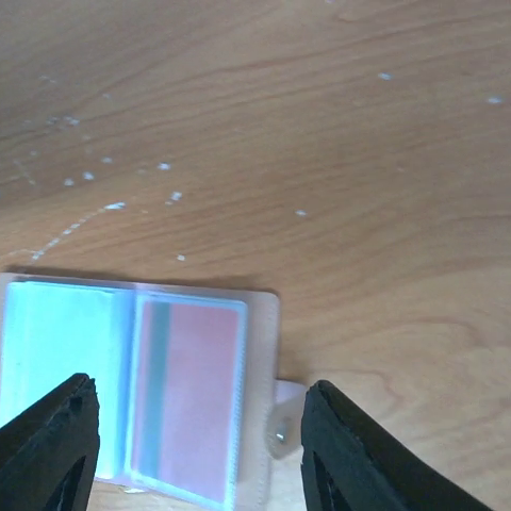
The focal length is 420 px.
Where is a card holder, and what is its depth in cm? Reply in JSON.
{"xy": [179, 357], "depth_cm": 20.0}
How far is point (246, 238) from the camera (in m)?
0.209
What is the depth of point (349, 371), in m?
0.192
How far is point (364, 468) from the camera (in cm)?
6.3
